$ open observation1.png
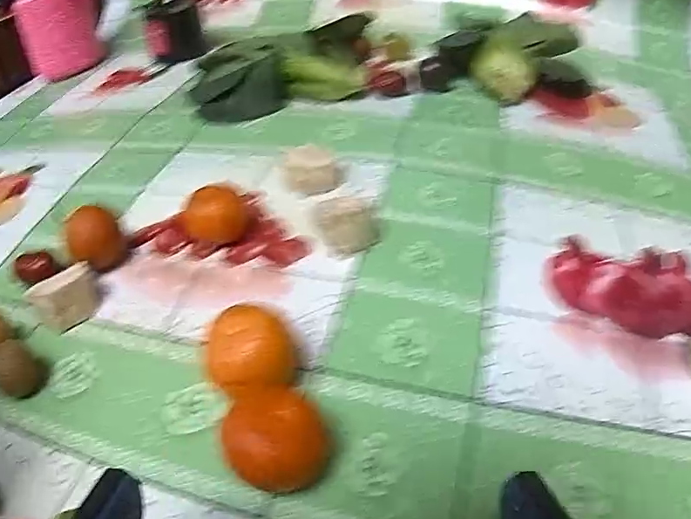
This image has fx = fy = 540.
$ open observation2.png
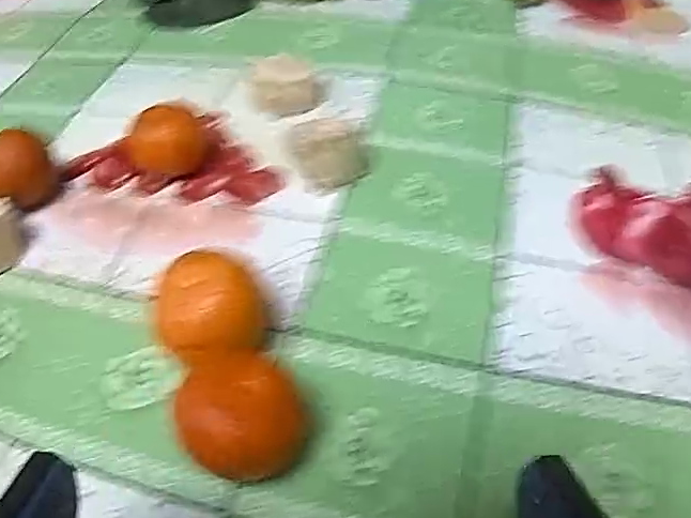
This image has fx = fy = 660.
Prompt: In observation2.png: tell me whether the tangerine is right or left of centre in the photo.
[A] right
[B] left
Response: [B]

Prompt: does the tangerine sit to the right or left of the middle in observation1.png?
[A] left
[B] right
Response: [A]

